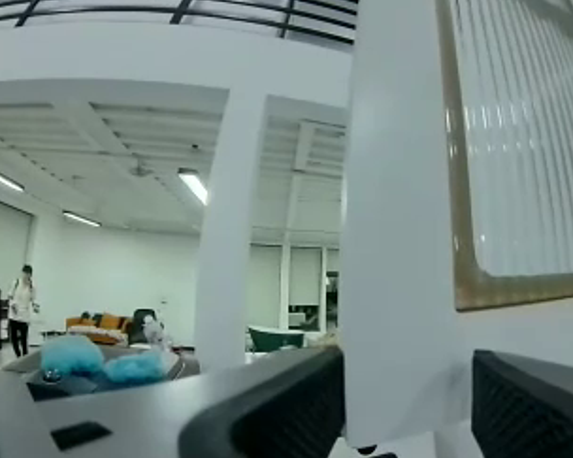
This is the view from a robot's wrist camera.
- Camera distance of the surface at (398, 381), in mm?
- Roughly 93 millimetres from the viewpoint.
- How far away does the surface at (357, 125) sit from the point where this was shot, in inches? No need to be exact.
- Close to 4 inches.
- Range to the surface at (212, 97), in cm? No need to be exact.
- Roughly 175 centimetres from the viewpoint.
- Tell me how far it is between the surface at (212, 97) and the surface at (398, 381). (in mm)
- Close to 1924 millimetres.
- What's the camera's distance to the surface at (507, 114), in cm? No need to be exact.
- The surface at (507, 114) sits about 12 centimetres away.
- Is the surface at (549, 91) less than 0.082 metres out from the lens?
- No
